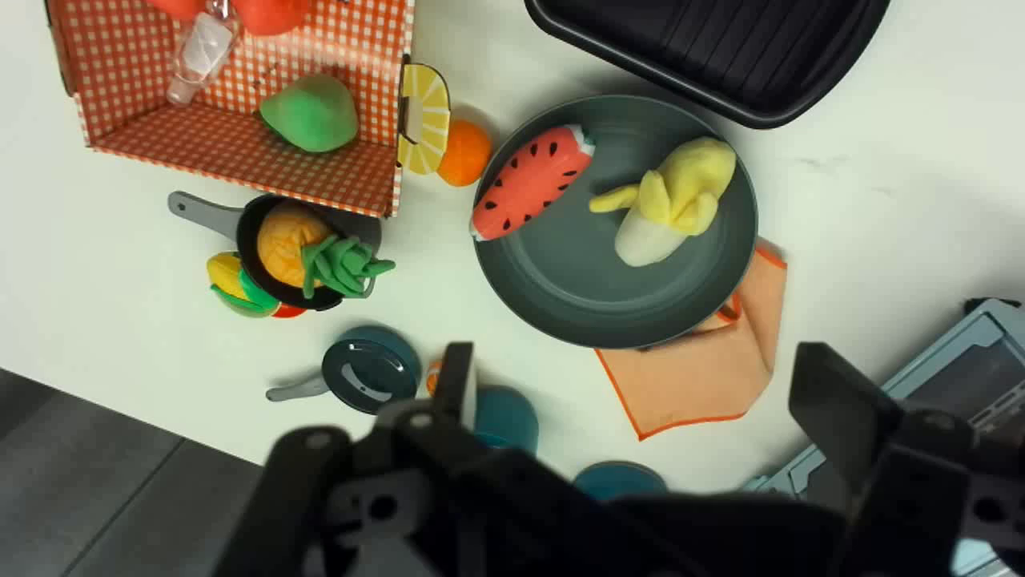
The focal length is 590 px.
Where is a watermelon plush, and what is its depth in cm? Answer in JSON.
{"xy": [532, 183], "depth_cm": 49.8}
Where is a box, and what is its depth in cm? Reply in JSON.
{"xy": [231, 161], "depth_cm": 49.8}
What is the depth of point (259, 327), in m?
0.705
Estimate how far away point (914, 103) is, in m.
0.466
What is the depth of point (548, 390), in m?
0.689
